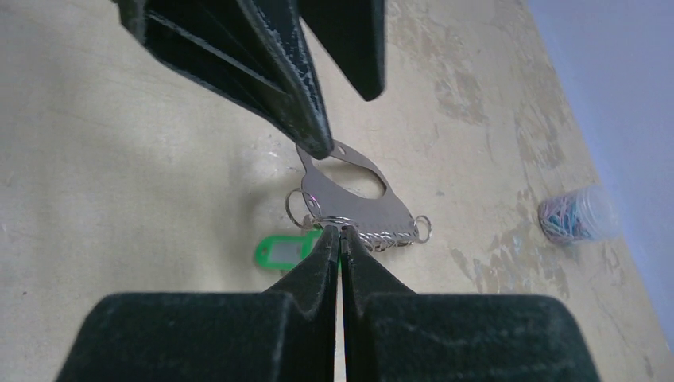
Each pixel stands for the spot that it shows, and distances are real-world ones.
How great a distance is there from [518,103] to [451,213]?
230 millimetres

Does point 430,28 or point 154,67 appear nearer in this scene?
point 154,67

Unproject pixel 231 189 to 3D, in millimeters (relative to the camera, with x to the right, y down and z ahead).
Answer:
(-75, -5, 231)

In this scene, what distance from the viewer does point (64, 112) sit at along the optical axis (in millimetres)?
199

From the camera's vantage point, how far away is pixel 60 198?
0.605 feet

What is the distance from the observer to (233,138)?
244 mm

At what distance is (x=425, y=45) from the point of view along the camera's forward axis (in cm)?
39.5

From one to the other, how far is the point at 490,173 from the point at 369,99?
254 millimetres

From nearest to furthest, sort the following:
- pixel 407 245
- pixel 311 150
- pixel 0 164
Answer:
pixel 311 150 < pixel 0 164 < pixel 407 245

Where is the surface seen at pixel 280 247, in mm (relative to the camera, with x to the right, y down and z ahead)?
(-42, 34, 228)

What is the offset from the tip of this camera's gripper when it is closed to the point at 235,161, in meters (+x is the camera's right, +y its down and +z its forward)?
(-0.073, -0.040, 0.089)

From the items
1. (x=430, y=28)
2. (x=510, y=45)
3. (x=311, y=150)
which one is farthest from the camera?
(x=510, y=45)

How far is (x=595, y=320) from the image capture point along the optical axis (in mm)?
381

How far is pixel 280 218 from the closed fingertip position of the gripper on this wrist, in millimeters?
101

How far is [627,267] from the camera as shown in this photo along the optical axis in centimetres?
45.3

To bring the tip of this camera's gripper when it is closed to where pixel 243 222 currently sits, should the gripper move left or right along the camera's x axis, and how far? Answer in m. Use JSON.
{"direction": "left", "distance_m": 0.064}

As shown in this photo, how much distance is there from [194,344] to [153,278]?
0.190 meters

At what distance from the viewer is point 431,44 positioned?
0.401 metres

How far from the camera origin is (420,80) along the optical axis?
36.9 cm

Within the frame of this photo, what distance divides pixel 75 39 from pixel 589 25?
66.5cm

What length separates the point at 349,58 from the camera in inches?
6.18

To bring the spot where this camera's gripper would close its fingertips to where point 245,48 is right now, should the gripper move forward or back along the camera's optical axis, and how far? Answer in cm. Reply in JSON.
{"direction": "back", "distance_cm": 3.3}

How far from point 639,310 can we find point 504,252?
0.248m

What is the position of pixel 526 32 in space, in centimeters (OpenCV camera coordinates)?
(29.0, -26.1, 54.2)

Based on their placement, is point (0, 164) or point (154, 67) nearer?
point (0, 164)
